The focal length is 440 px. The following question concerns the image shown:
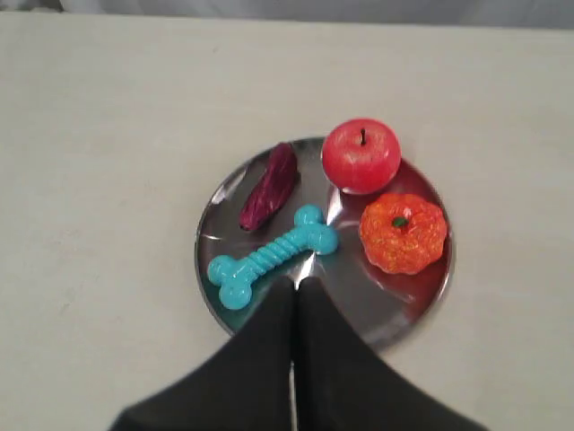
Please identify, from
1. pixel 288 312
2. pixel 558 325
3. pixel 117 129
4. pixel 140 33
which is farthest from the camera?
pixel 140 33

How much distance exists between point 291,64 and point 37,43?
44.9 centimetres

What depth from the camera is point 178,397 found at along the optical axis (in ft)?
0.20

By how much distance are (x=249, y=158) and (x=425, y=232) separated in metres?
0.23

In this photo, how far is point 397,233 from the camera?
0.41 meters

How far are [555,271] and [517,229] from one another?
0.166 feet

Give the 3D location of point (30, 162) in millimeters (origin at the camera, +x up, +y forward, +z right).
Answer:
(46, 599, -343)

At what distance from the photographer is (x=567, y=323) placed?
0.39 meters

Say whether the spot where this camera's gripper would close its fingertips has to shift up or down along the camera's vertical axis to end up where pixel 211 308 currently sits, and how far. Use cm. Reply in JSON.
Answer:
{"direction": "down", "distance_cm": 7.4}

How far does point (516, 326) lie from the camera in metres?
0.40

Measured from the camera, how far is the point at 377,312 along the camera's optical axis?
414 mm

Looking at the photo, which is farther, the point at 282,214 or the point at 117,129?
the point at 117,129

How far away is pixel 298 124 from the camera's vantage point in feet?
1.85

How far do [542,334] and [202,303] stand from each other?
1.037ft

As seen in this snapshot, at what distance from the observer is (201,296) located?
458mm

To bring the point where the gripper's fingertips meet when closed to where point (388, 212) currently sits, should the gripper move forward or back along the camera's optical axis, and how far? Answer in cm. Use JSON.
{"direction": "forward", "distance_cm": 29.8}

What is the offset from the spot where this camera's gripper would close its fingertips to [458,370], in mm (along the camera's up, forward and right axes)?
(-115, 264, 147)

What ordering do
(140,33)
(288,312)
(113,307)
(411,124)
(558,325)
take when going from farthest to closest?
1. (140,33)
2. (411,124)
3. (113,307)
4. (558,325)
5. (288,312)

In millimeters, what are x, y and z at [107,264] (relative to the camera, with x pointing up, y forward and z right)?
(-75, 496, -199)

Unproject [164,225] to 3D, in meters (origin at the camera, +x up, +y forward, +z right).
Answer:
(-0.033, 0.511, -0.140)

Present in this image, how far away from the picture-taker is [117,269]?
49.1 cm

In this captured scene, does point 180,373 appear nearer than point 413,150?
Yes

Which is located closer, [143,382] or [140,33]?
[143,382]

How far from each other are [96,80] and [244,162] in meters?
0.31

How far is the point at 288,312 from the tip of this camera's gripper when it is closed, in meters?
0.03

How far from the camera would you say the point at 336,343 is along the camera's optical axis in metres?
0.08

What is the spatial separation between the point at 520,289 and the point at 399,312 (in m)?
0.11
